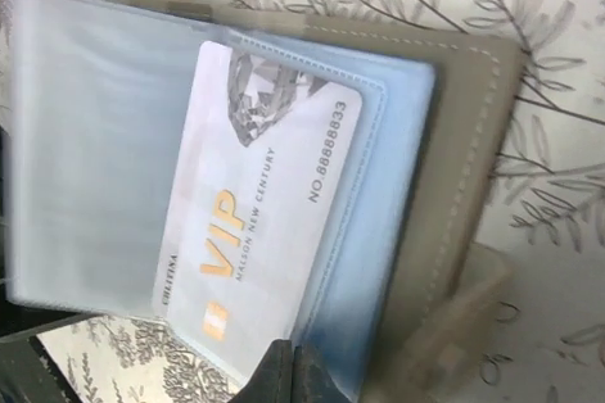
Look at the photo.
camera-to-card located at column 270, row 120 distance ... 5.5 in
